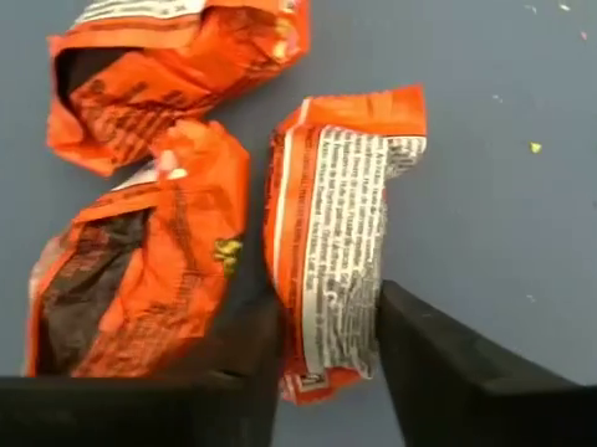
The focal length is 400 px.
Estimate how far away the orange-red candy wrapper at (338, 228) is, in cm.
9.2
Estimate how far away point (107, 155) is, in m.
0.093
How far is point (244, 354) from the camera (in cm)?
6.4
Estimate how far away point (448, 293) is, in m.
0.109
